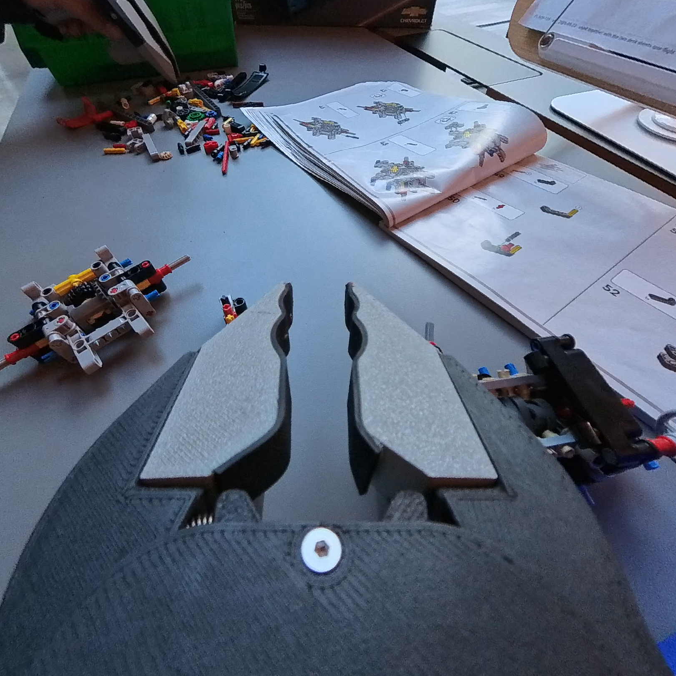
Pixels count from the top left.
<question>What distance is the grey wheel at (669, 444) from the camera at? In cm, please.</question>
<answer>Depth: 13.3 cm.</answer>
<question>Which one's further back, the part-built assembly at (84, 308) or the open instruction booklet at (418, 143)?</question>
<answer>The open instruction booklet is farther.</answer>
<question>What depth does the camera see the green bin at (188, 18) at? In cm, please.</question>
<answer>Roughly 42.9 cm.</answer>
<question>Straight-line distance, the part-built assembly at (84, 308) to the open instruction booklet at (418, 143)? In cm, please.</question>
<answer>I get 31.7 cm.</answer>
